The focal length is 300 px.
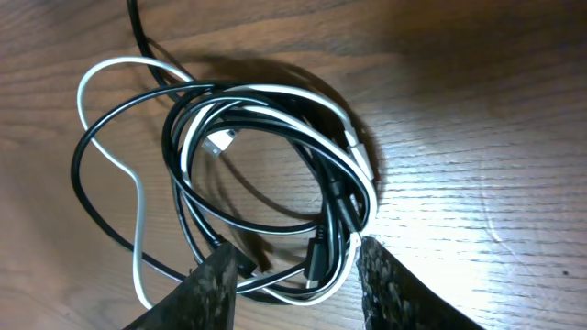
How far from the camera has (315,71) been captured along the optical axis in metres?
0.14

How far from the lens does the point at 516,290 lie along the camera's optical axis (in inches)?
5.06

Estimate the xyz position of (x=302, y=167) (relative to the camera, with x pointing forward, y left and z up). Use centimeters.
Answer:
(15.8, -0.6, -0.2)

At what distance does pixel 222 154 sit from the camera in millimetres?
181

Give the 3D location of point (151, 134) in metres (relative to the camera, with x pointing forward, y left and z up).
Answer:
(0.205, 0.096, 0.020)

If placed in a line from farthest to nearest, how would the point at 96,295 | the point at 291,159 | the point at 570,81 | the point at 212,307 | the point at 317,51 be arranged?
the point at 96,295
the point at 291,159
the point at 317,51
the point at 570,81
the point at 212,307

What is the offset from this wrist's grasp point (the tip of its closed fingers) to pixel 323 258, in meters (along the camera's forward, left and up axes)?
(0.055, -0.017, -0.013)

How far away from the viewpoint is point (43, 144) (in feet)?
0.93

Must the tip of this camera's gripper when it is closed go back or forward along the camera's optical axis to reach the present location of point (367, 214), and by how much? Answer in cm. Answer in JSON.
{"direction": "forward", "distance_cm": 4.2}

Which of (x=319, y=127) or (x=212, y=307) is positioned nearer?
(x=212, y=307)

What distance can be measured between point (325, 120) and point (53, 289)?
19.51 inches

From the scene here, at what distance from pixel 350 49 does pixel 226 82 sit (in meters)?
0.06

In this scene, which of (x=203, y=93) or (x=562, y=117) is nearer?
(x=562, y=117)

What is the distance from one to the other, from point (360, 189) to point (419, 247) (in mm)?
43

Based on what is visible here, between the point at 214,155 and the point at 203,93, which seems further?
the point at 214,155

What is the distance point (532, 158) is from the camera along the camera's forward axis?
110 millimetres

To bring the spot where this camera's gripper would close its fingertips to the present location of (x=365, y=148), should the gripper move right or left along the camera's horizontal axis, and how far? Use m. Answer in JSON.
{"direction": "right", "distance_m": 0.035}

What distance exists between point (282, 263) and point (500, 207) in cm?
12.2

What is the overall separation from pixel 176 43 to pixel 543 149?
180 mm

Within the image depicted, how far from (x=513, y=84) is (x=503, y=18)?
0.02 metres

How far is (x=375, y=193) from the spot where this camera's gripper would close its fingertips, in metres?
0.06

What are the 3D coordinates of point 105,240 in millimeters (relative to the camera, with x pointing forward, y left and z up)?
(292, 183, -76)

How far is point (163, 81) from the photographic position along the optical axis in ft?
0.59

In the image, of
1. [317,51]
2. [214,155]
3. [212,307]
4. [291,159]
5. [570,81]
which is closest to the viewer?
[212,307]

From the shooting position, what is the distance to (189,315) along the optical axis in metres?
0.06

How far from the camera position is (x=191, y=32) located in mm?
161

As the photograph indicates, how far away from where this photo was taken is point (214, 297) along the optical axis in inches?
3.00
